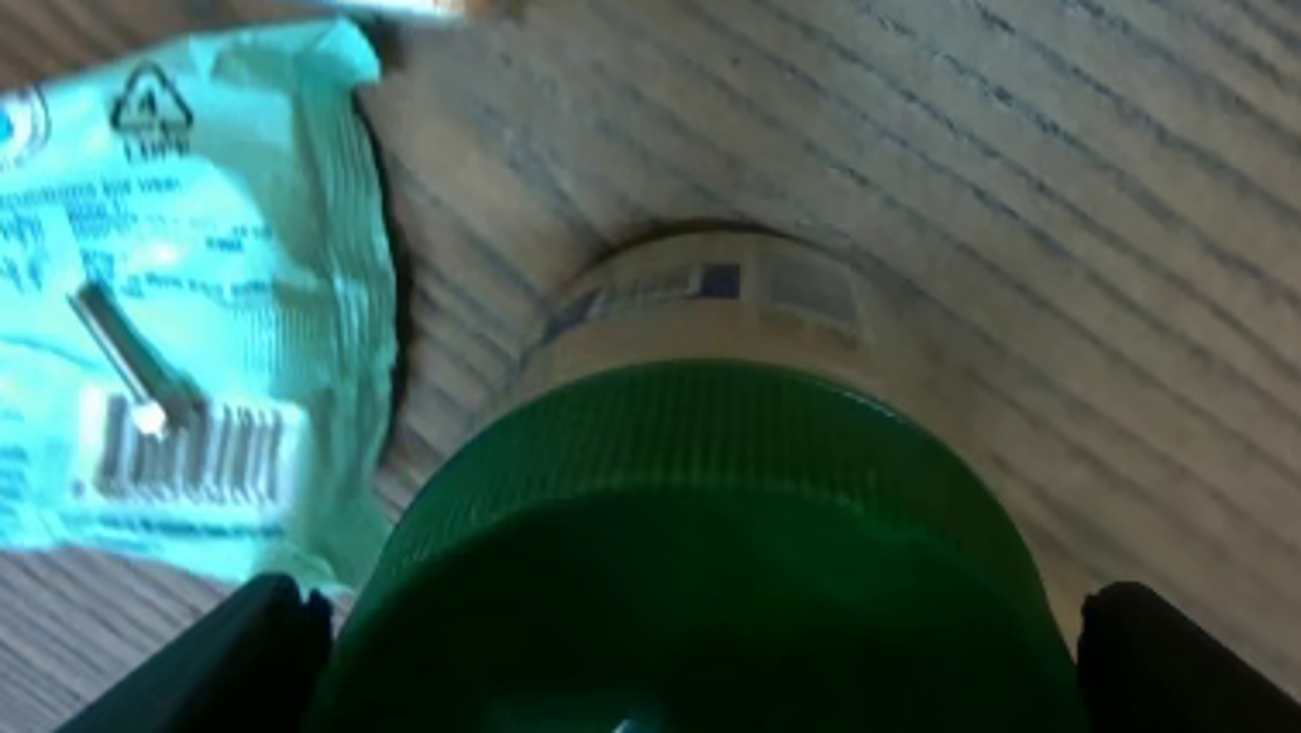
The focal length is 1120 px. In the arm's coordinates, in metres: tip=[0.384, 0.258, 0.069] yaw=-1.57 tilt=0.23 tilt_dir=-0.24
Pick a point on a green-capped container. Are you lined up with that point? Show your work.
Green-capped container: pixel (696, 648)
Going straight down, the gripper lands at: (728, 642)
Offset right in the image: about -0.003 m
Offset up in the image: about 0.008 m
Image right, in the arm's axes = (cos(yaw), sin(yaw)) = (cos(-1.57), sin(-1.57)) = (0.001, -1.000)
Image up, in the arm's axes = (-sin(yaw), cos(yaw)) = (1.000, 0.001)
Move = offset right * image right + offset up * image up = -0.003 * (0.001, -1.000) + 0.008 * (1.000, 0.001) = (0.008, 0.003) m
Target = tip + move = (0.384, 0.258) + (0.008, 0.003) = (0.392, 0.261) m
Length of the move = sqrt(0.008^2 + 0.003^2) = 0.009 m
Lined up (within 0.02 m)? 0.009 < 0.02, so yes
